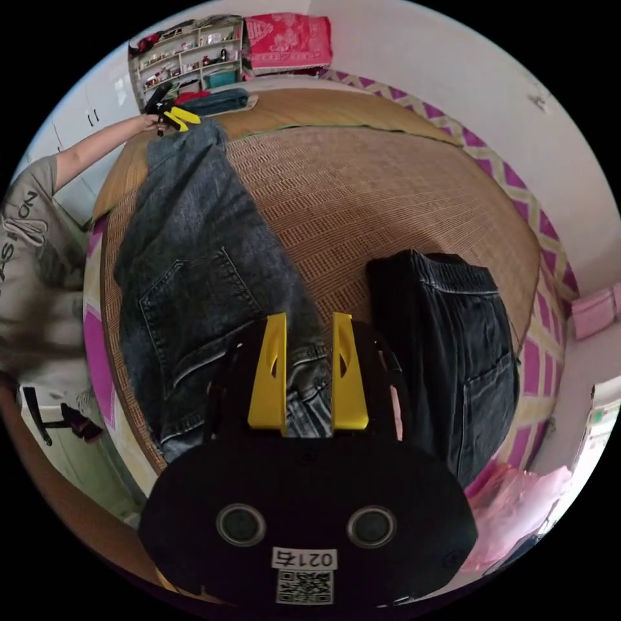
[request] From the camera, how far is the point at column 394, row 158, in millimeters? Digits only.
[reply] 432
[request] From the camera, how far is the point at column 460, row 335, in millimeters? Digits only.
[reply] 182
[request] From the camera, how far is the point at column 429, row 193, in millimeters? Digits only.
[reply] 400
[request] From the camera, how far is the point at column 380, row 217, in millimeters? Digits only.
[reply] 332
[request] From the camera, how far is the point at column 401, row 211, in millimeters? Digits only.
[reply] 349
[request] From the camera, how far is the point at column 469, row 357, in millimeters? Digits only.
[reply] 178
